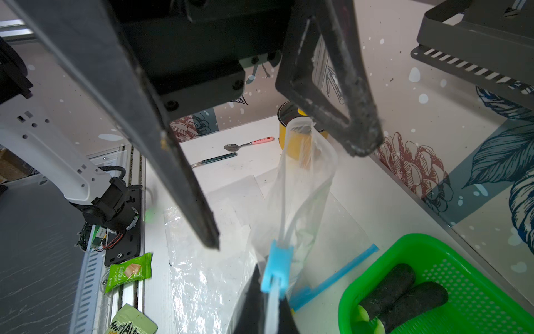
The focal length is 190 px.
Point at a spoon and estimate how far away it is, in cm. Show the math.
Location: (232, 147)
Edge pixels: (225, 149), (273, 140)
Size in pixels = √((273 − 225)² + (149 − 140)²) = 49 px
Actual size ≈ 17.8 cm
Depth = focal length × actual size / size in pixels = 190 × 17.8 / 49 = 69.0 cm
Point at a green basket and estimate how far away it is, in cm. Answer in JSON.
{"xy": [479, 309], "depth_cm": 32.6}
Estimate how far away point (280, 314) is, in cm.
6.4
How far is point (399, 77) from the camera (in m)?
0.521
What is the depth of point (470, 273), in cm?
32.6
